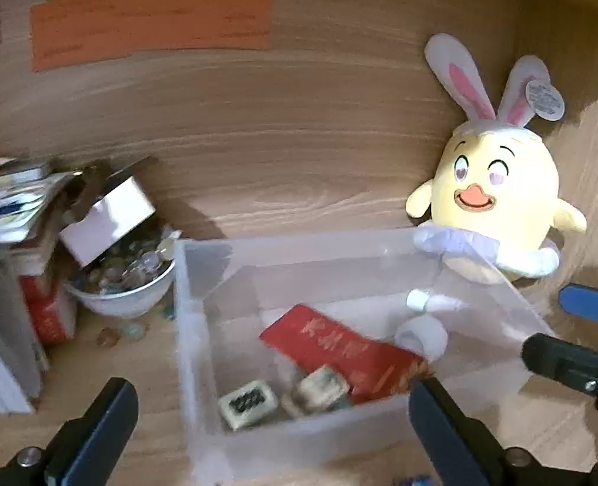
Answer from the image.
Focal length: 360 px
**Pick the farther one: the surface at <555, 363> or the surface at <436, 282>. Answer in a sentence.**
The surface at <436, 282> is further.

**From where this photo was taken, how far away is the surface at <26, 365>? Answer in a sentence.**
The camera is 19.5 cm from the surface at <26, 365>.

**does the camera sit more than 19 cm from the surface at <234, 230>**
yes

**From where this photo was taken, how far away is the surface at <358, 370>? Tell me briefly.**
Approximately 24.1 cm.

